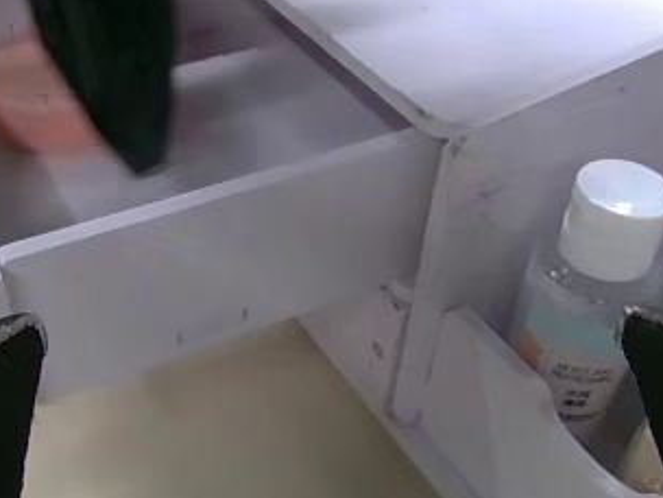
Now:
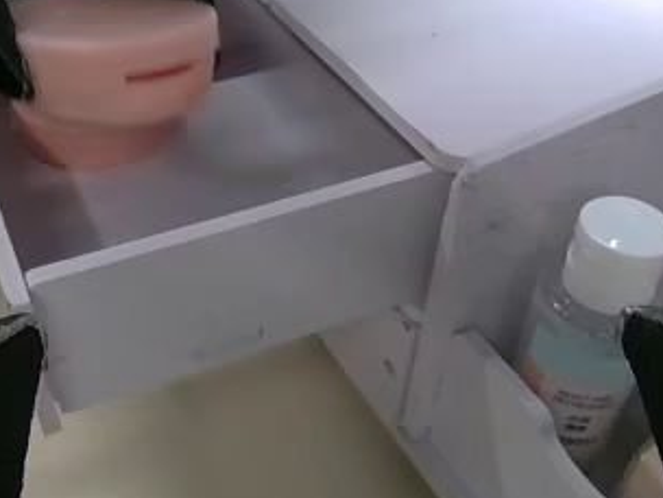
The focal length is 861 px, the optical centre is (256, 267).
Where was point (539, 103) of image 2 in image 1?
[528, 68]
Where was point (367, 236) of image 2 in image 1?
[356, 207]
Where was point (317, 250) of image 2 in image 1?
[305, 221]
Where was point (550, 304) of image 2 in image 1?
[547, 273]
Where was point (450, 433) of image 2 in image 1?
[442, 416]
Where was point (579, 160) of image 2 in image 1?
[572, 124]
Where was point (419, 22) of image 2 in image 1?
out of view
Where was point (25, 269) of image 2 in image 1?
out of view
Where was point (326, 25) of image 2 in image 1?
out of view
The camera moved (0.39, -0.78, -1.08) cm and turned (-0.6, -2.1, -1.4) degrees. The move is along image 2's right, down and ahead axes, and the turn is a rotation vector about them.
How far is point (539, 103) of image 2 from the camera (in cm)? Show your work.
Match in image 1: (528, 68)
Lens distortion: small
Corrected for the turn = (528, 68) rotated by (0.6, 2.1, 1.4) degrees = (569, 63)
Parallax in y = 63 - 103 = -40 px
Pixels from centre = 63 - 267 = -204 px
Depth = (focal length * move down - pixels from centre * move ahead) / parallax = (861 * (-0.78) - (-204) * (-1.08)) / (-40) = (-671.58 - 220.32) / (-40) = -891.9 / (-40) = 22.3 cm
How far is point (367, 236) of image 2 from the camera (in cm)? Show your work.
Match in image 1: (356, 207)
Lens distortion: small
Corrected for the turn = (356, 207) rotated by (0.6, 2.1, 1.4) degrees = (390, 200)
Parallax in y = 200 - 236 = -36 px
Pixels from centre = 200 - 267 = -67 px
Depth = (focal length * move down - pixels from centre * move ahead) / parallax = (861 * (-0.78) - (-67) * (-1.08)) / (-36) = (-671.58 - 72.36) / (-36) = -743.94 / (-36) = 20.7 cm
